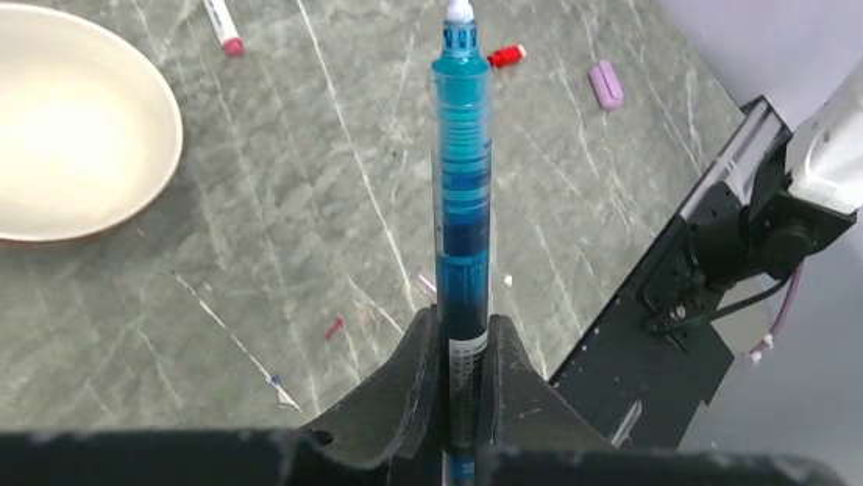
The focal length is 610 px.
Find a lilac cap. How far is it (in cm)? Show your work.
Position in the image: (604, 82)
Endpoints: (597, 63), (615, 108)
Size in the image = sqrt((615 - 597)^2 + (108 - 63)^2) = 48 px
Real size ≈ 4.6 cm
Depth = focal length * real size / size in the image = 610 * 4.6 / 48 = 58.5 cm
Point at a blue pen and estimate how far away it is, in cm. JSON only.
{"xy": [462, 149], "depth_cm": 9.3}
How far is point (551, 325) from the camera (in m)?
0.461
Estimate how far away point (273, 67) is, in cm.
40.7
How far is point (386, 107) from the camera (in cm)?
44.5
